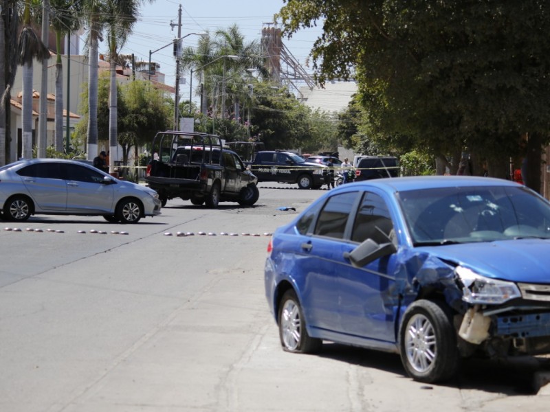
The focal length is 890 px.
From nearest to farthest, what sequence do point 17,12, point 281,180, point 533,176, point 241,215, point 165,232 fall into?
point 533,176
point 165,232
point 241,215
point 17,12
point 281,180

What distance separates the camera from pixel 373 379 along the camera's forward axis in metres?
7.44

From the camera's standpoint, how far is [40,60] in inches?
1574

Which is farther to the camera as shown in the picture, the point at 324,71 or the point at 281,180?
the point at 281,180

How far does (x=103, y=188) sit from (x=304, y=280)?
16278 mm

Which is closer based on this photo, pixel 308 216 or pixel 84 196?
pixel 308 216

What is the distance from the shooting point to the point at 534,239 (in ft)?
24.2

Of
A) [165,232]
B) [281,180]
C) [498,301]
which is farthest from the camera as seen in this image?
[281,180]

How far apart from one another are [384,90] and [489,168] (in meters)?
2.72

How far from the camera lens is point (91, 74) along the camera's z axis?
155ft

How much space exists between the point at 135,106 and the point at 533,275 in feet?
182

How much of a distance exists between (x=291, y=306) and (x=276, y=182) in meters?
52.2

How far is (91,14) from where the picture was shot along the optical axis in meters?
47.3

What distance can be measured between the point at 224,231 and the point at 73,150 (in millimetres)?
35380

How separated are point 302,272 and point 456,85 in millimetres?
7685

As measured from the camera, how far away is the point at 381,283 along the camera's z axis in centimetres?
725

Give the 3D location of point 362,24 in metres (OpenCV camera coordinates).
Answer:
(1.67, -3.45, 16.89)

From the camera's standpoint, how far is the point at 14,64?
125 feet

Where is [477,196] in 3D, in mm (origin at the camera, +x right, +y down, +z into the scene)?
(1745, -80, 7664)

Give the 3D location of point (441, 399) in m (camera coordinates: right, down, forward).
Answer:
(1.22, 1.43, 6.56)

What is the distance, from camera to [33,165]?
23688 millimetres

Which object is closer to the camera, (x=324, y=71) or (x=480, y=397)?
(x=480, y=397)

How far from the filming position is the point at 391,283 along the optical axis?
7145mm
